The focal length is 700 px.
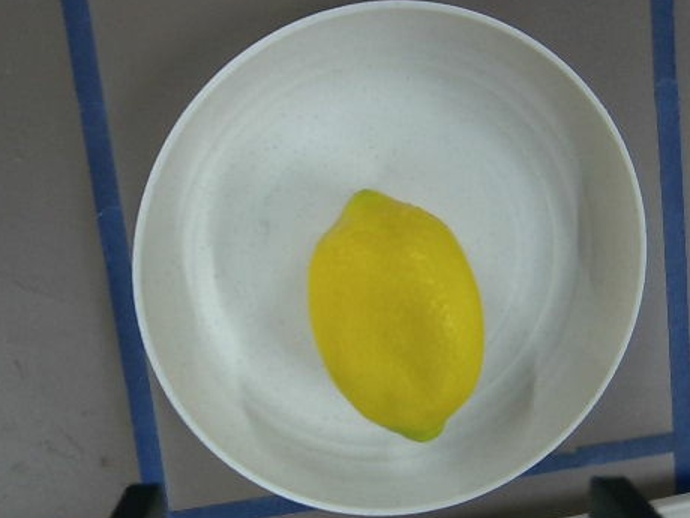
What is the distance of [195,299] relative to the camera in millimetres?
277

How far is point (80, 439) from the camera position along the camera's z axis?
0.948ft

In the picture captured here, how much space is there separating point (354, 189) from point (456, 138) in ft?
0.152

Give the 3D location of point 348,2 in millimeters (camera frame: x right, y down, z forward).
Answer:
(1, -100, 271)

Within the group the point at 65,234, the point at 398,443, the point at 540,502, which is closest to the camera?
the point at 65,234

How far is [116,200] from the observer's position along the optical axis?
27.4 cm

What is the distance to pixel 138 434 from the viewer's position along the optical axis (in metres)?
0.292

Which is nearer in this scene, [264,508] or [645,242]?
[645,242]

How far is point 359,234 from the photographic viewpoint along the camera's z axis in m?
0.239

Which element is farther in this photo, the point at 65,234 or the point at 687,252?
the point at 687,252

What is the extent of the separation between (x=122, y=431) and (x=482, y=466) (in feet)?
0.495

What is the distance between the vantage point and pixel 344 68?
270mm

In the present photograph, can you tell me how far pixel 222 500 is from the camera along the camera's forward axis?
302 millimetres

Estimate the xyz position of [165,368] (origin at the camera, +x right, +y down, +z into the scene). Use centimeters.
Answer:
(-6.8, 4.1, 26.2)

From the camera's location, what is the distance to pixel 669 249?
0.306m

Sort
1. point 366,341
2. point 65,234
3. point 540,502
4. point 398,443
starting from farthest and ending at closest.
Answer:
1. point 540,502
2. point 398,443
3. point 65,234
4. point 366,341

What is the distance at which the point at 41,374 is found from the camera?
28.2 cm

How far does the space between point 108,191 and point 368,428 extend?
145 mm

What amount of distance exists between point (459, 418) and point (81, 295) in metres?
0.166

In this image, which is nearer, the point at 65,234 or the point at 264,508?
the point at 65,234

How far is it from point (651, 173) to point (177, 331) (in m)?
0.207

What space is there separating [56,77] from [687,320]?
0.932 ft

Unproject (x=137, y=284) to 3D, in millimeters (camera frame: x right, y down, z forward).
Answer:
(-76, 9, 252)
